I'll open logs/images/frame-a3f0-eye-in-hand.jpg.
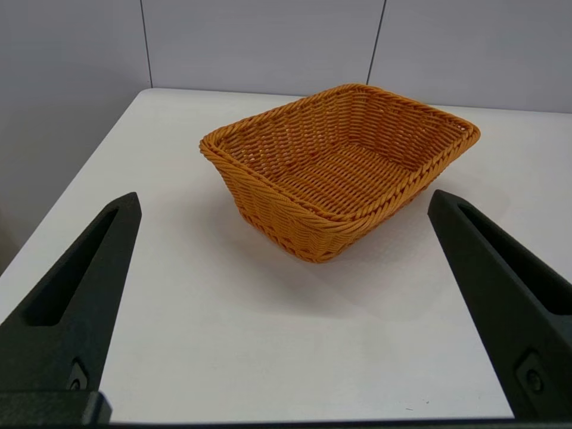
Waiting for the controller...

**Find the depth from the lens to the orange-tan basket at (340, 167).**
539 millimeters.

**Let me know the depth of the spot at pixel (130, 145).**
532 millimeters.

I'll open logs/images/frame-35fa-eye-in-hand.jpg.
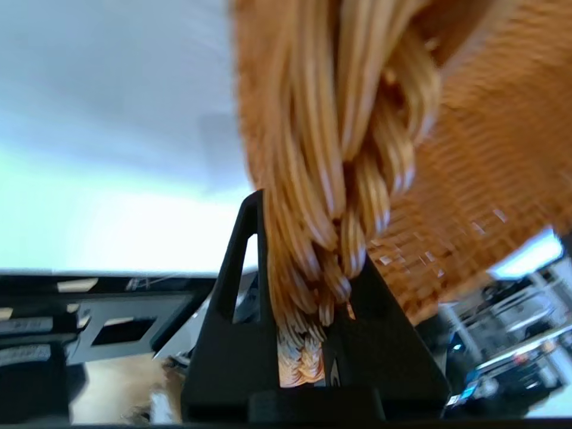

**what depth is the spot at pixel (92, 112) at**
171 millimeters.

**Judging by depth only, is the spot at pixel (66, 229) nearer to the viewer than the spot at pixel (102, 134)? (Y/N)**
N.

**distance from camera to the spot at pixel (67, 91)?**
159 millimeters.

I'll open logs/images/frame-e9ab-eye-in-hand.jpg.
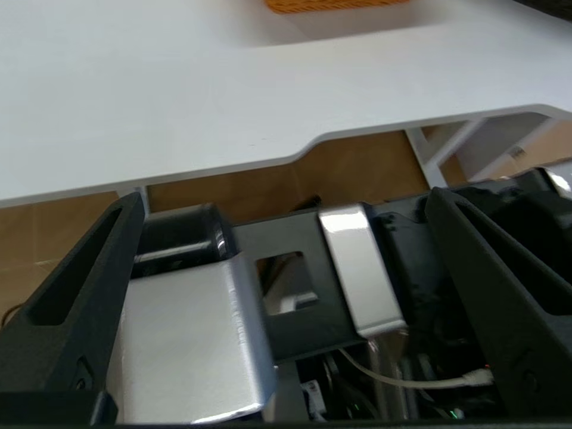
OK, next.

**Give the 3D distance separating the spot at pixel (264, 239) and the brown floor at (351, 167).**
950 millimeters.

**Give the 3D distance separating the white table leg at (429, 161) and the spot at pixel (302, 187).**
414 millimeters.

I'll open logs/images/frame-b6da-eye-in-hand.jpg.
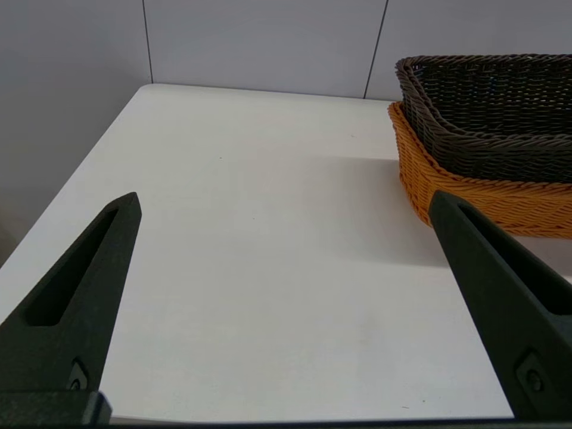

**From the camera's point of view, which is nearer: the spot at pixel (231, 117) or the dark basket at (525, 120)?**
The dark basket at (525, 120).

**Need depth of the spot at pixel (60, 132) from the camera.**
765 millimeters.

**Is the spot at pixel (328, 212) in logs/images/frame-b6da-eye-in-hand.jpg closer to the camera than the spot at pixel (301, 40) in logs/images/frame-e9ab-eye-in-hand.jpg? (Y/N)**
Y.

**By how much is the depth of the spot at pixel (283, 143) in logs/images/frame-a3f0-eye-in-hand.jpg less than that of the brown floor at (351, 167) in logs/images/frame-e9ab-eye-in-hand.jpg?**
830 millimeters.

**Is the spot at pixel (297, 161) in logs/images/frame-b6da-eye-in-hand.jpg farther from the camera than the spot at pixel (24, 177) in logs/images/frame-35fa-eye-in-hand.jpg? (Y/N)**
Y.

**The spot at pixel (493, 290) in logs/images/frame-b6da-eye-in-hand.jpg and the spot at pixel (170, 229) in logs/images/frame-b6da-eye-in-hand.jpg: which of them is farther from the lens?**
The spot at pixel (170, 229) in logs/images/frame-b6da-eye-in-hand.jpg.

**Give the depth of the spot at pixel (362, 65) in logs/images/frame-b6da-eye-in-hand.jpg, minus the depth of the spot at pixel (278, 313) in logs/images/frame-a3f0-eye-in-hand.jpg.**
365 millimeters.

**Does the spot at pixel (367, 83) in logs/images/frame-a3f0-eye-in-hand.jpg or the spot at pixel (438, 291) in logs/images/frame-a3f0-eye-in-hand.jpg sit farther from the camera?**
The spot at pixel (367, 83) in logs/images/frame-a3f0-eye-in-hand.jpg.

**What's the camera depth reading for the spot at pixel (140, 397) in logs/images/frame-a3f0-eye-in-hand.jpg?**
267 millimeters.

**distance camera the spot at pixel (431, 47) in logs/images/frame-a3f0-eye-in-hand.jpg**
690 millimeters.

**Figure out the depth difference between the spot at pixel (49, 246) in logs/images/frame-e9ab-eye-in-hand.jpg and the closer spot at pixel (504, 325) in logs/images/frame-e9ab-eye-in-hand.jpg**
975 millimeters.

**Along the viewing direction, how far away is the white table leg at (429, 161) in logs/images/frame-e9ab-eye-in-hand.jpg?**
1256 millimeters.

